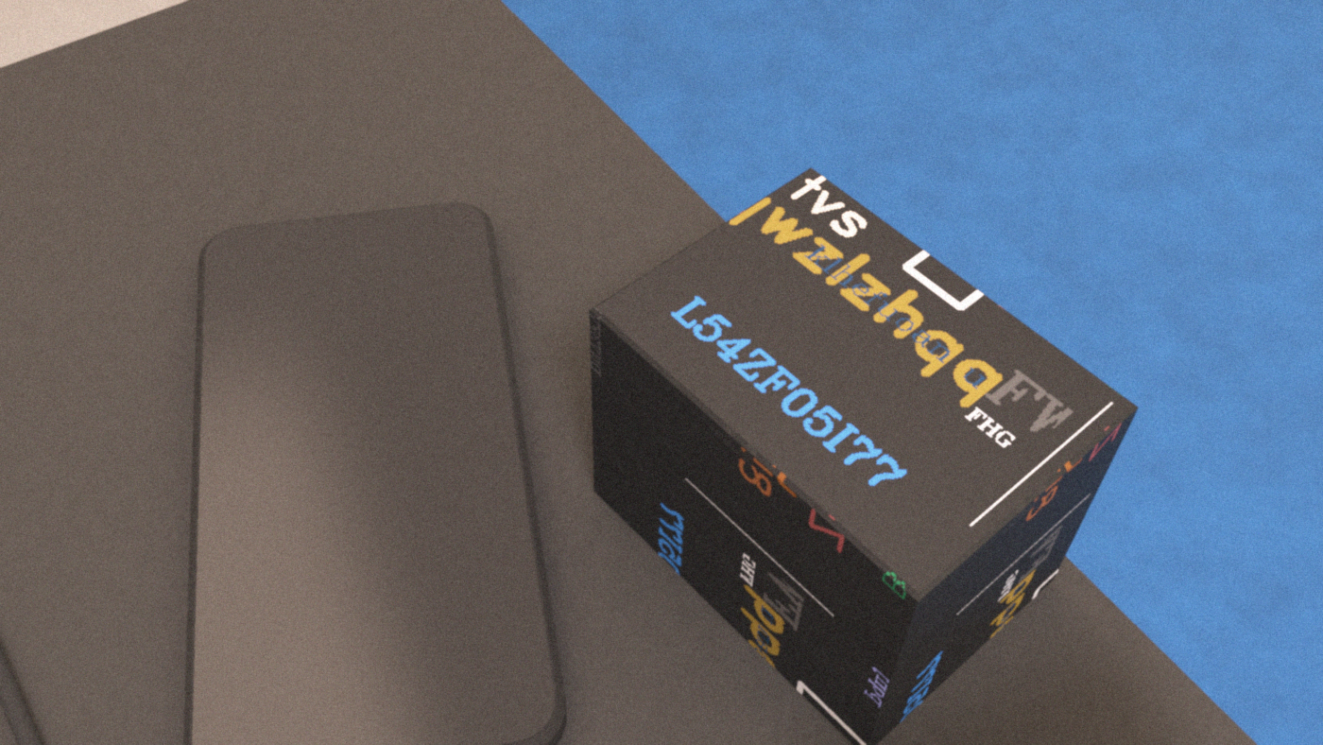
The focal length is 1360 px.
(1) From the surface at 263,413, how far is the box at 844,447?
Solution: 0.132 m
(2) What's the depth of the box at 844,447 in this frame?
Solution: 0.225 m
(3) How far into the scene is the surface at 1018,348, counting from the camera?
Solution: 0.239 m
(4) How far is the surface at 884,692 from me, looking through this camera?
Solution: 0.233 m
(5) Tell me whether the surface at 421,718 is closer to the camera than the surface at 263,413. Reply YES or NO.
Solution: YES
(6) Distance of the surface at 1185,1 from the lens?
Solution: 1.667 m
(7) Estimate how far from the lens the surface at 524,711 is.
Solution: 0.250 m
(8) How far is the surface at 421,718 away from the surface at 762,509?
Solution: 0.074 m
